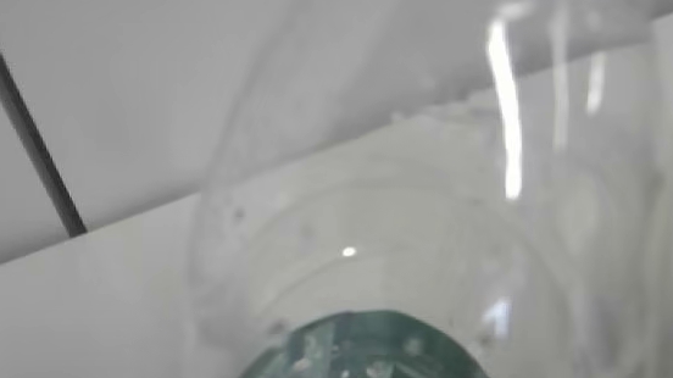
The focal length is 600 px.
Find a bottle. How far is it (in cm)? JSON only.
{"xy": [428, 235], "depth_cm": 31.1}
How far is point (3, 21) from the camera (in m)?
0.23
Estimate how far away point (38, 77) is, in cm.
24.8
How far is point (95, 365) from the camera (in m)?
0.26
